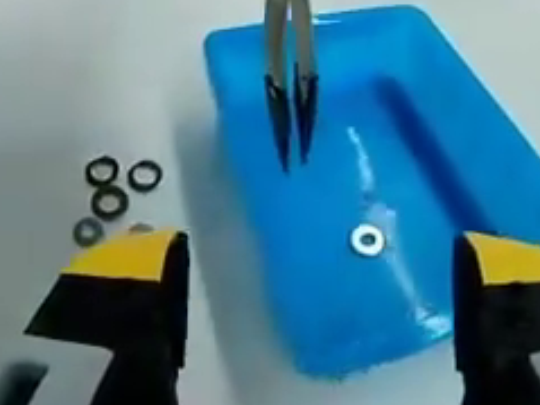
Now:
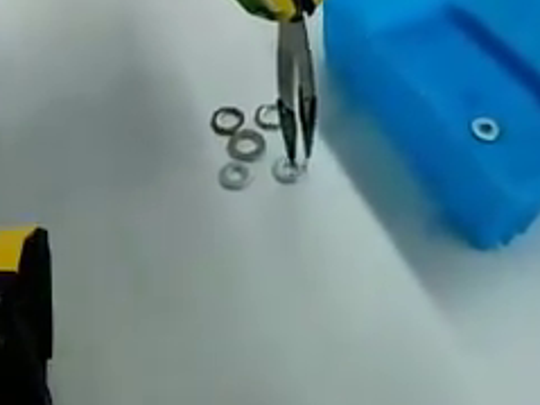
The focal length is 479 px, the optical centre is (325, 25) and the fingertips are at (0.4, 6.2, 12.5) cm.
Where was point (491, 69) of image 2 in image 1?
[405, 164]
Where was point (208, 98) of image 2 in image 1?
[98, 142]
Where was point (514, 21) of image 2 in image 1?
[444, 111]
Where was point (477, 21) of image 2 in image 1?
[409, 103]
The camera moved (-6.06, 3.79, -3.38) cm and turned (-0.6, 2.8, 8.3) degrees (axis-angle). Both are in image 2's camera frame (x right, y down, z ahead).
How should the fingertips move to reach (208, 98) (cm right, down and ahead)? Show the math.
Same point in image 1: (98, 142)
Lens distortion: too large to triangulate
Depth by eye ~ 26.0 cm
Right of the camera ~ -6.5 cm
Down from the camera ~ 4.1 cm
From the fingertips = (right, down, depth) - fingertips = (-6.5, 4.1, 26.0) - (0.4, 6.2, 12.5) = (-6.9, -2.1, 13.5) cm
Is that point where the fingertips would close? no
